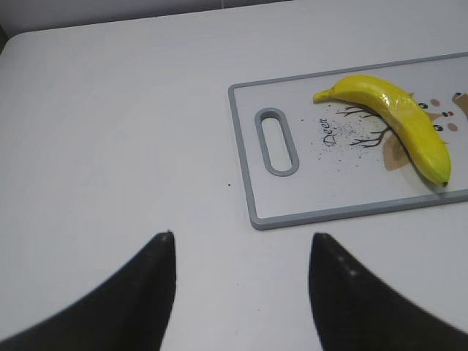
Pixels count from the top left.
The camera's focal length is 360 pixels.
Q1. how much do we shift the wrist sideways to center the fingers on the board at pixel (292,208)
A1. Right 5.6 cm.

Q2. How far away along the pointing direction is the board at pixel (292,208) from the gripper fingertips?
A2. ~24.0 cm.

